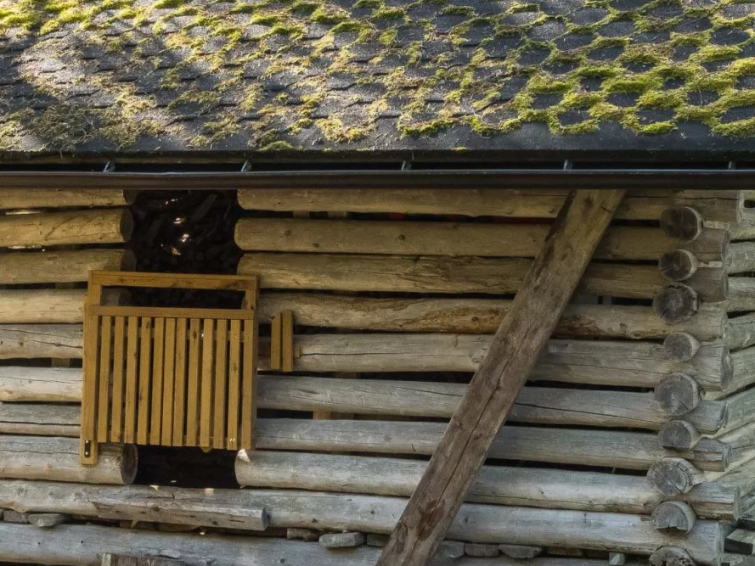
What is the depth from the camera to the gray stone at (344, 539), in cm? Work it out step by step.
Edge pixels: (318, 541), (365, 538)
Physical span across the line of sight ≈ 28.0 cm
Apparent span = sqrt((365 - 318)^2 + (541 - 538)^2) = 47 px
Focal length ≈ 1260 px
Depth = focal length * physical span / apparent span = 1260 * 28.0 / 47 = 750.6 cm
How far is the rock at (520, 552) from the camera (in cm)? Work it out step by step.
Edge pixels: (498, 548), (542, 551)
Physical span across the line of sight ≈ 25.7 cm
Apparent span = sqrt((542 - 498)^2 + (551 - 548)^2) = 44 px
Depth = focal length * physical span / apparent span = 1260 * 25.7 / 44 = 736.0 cm
